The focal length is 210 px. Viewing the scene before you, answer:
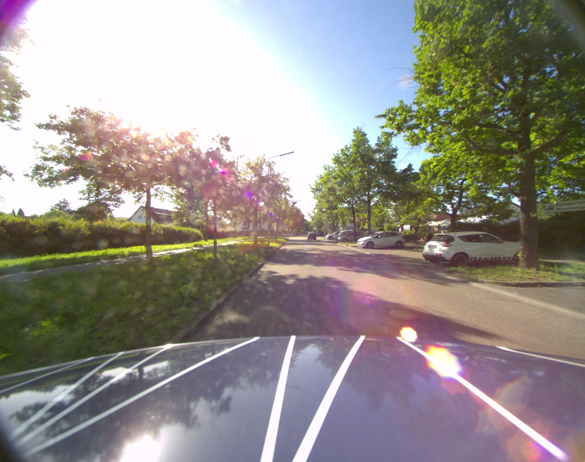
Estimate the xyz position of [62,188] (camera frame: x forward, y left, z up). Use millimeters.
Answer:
(13248, 14901, 2885)

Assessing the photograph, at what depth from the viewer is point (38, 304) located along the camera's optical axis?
4.02 m

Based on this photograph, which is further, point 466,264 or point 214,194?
point 214,194

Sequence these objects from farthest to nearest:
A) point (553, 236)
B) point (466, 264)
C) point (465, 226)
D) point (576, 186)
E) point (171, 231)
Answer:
point (171, 231), point (465, 226), point (576, 186), point (553, 236), point (466, 264)

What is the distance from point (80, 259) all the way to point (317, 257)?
40.4ft

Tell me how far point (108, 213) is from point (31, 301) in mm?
12724

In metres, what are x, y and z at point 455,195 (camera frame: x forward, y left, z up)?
(20.57, -16.17, 3.82)

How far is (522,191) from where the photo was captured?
23.0ft

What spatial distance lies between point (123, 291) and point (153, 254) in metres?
9.55

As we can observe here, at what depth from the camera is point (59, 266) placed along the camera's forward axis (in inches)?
326

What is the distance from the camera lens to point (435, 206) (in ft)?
77.9

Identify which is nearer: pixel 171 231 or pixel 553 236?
pixel 553 236

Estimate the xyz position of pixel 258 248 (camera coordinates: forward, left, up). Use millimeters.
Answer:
(19011, 3239, -1361)

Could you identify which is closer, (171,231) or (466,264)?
(466,264)

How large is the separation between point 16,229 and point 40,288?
1225 centimetres

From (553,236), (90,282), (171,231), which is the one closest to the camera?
(90,282)

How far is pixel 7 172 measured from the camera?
564 inches

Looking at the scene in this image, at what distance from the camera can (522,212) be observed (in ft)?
23.0

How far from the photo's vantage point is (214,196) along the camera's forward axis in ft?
34.1

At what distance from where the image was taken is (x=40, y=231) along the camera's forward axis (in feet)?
42.1

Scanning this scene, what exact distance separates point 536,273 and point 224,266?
11.3m

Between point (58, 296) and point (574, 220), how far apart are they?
21458 mm

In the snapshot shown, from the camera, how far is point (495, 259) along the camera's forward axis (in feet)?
28.1
